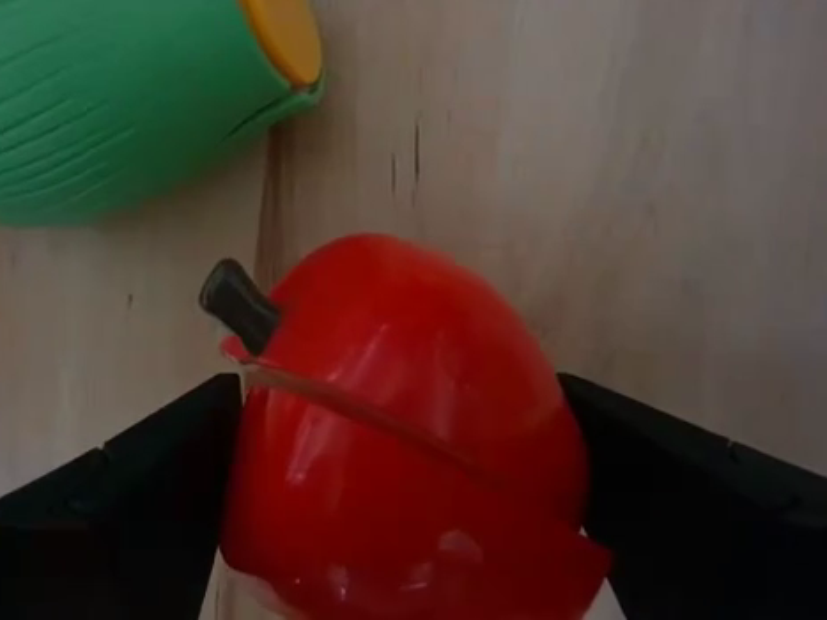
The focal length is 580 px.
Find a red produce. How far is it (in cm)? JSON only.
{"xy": [406, 452], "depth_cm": 7.2}
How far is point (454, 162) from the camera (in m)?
0.112
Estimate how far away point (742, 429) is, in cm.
10.5
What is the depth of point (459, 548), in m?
0.073
